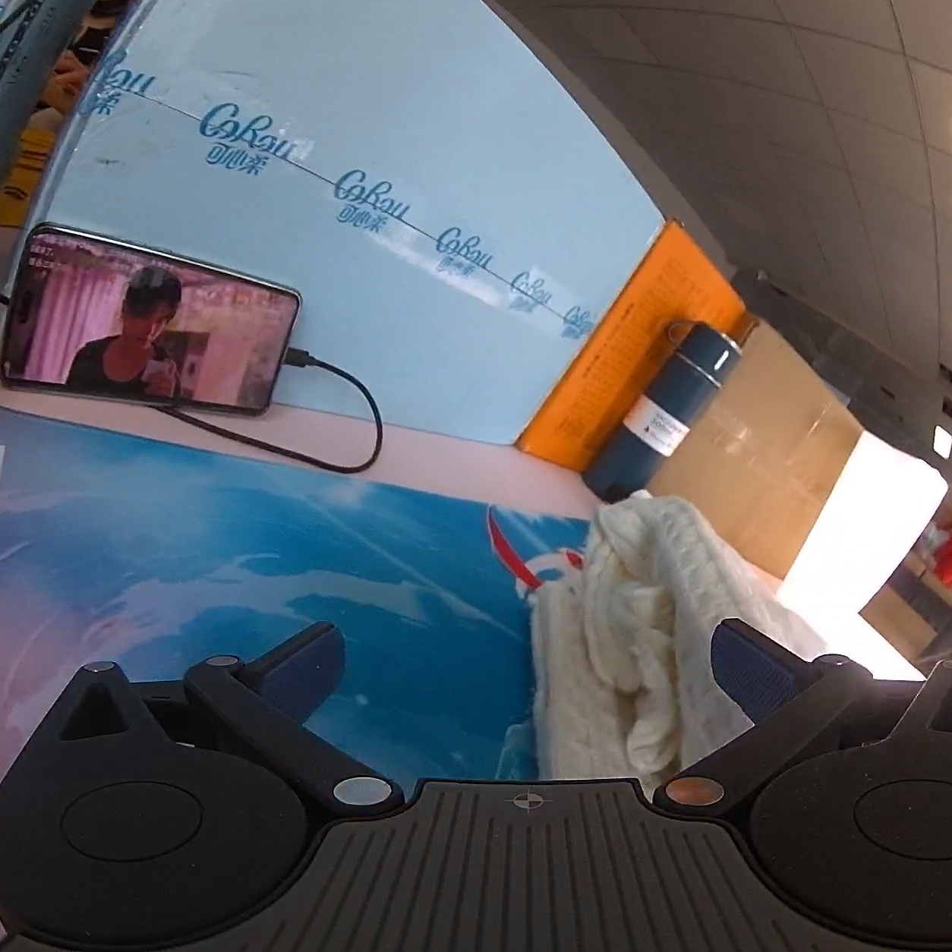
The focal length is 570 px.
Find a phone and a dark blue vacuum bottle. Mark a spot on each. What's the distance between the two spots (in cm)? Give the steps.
Phone: at (112, 319), depth ≈ 20.2 cm
Dark blue vacuum bottle: at (690, 377), depth ≈ 57.2 cm
Offset across the image ≈ 36.4 cm
Depth offset = 57.2 − 20.2 = 37.0 cm
Distance = √(offset across the image² + depth offset²) = √(36.4² + 37.0²) = 51.9 cm
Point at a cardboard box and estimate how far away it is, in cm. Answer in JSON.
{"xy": [762, 460], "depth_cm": 73.8}
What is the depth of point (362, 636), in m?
0.207
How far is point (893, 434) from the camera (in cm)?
516.8
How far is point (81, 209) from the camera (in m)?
0.168
